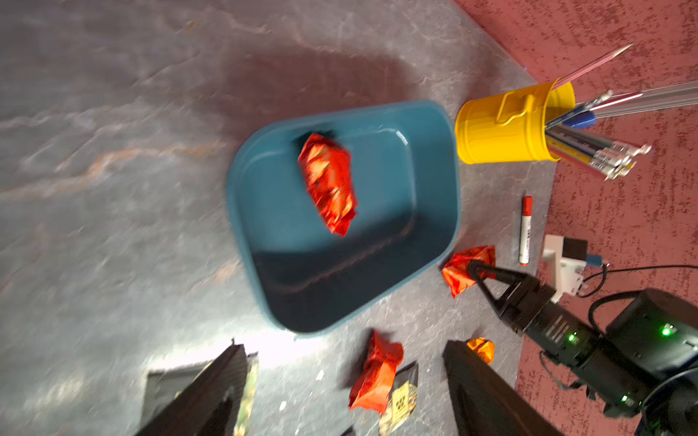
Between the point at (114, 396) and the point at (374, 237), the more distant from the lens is the point at (374, 237).
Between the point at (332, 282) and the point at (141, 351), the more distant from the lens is the point at (332, 282).
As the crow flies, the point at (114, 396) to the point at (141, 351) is 3.5 cm.
